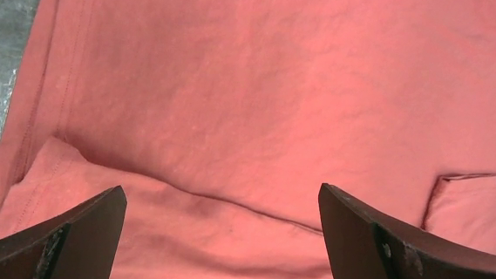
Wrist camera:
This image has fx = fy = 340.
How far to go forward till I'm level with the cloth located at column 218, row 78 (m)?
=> 0.131 m
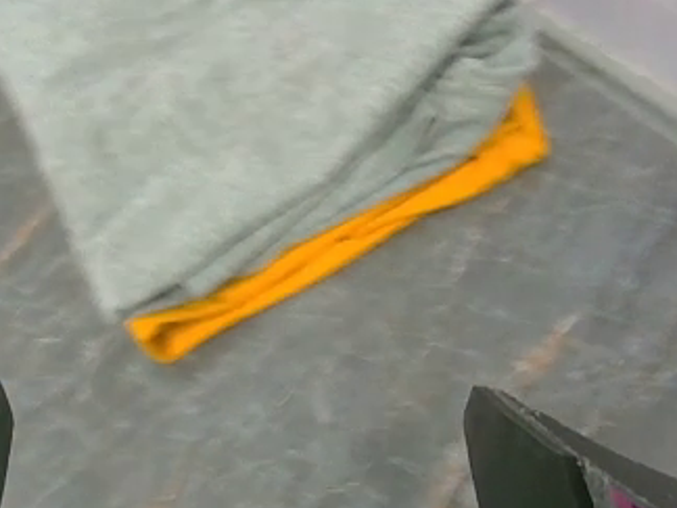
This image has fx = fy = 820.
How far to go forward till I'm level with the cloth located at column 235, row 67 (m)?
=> 0.242 m
